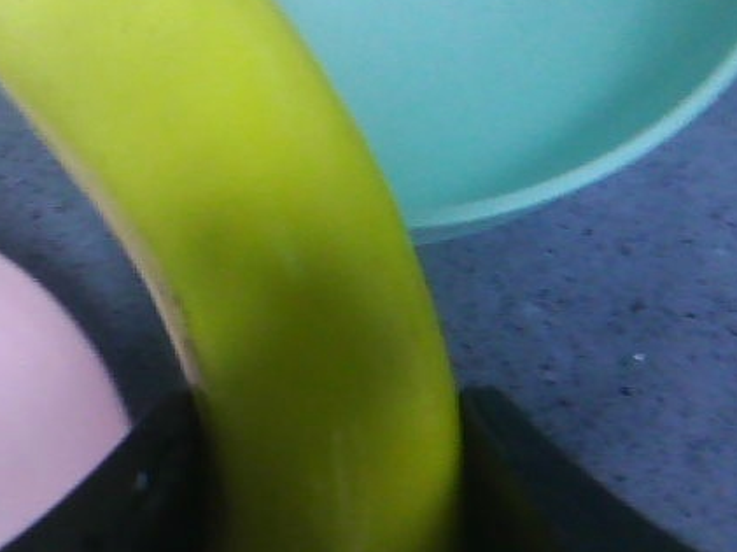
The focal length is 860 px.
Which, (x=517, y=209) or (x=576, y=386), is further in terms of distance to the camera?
(x=576, y=386)

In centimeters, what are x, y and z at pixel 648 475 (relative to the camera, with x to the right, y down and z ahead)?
(7.7, 5.5, 24.4)

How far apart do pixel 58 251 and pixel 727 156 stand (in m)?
0.204

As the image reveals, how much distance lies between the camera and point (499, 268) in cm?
25.7

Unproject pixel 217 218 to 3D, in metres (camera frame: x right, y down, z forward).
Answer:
(-0.017, -0.006, 0.094)

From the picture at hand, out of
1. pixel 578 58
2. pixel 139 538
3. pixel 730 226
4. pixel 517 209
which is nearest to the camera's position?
pixel 139 538

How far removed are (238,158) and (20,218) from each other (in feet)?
0.566

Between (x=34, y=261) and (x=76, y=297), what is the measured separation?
0.052 ft

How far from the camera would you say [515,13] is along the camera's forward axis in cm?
25.6

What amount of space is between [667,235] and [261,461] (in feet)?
0.660

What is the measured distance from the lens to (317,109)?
98 mm

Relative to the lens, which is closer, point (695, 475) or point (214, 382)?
point (214, 382)

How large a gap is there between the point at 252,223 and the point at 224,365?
16 millimetres

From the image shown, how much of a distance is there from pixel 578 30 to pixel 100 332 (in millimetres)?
157

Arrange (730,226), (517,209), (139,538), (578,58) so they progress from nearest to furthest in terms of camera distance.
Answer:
(139,538), (517,209), (578,58), (730,226)

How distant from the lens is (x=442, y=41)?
0.848 ft

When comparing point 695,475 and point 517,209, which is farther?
point 695,475

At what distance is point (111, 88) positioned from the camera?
0.094m

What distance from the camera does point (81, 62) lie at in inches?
3.72

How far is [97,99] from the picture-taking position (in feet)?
0.311

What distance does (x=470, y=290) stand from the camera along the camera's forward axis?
10.01 inches

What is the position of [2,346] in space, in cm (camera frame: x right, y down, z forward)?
(-9.5, 1.8, 22.1)

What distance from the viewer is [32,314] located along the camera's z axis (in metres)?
0.217
